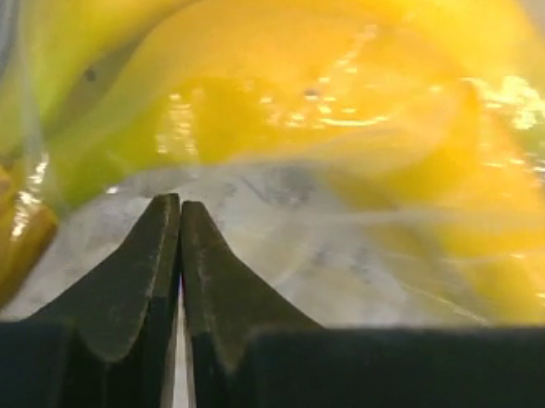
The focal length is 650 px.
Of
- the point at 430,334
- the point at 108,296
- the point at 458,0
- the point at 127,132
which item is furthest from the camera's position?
the point at 458,0

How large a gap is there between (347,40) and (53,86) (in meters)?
0.061

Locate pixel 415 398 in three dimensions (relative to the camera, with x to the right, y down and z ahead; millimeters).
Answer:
(7, 9, 33)

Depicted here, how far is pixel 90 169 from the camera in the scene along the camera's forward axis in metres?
0.125

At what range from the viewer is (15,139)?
0.127m

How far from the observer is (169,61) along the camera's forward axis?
4.87 inches

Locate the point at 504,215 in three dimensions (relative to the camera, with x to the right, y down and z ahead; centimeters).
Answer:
(5.4, 0.2, 16.0)

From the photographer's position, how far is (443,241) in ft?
0.551

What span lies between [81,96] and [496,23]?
9.9cm

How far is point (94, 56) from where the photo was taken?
129 millimetres

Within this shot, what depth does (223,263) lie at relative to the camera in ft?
0.339

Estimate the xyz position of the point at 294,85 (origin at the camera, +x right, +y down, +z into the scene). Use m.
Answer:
(0.004, -0.023, 0.127)

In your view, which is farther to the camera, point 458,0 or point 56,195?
point 458,0

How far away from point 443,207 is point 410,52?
1.49 inches

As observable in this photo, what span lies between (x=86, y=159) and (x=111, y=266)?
1.34 inches

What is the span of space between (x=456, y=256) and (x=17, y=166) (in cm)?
10.9

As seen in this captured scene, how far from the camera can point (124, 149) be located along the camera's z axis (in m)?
0.125

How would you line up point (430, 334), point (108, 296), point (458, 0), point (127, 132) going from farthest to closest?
point (458, 0), point (127, 132), point (108, 296), point (430, 334)

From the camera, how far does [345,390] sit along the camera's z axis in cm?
3.3

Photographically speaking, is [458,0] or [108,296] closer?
[108,296]

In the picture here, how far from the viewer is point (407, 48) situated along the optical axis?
141 millimetres
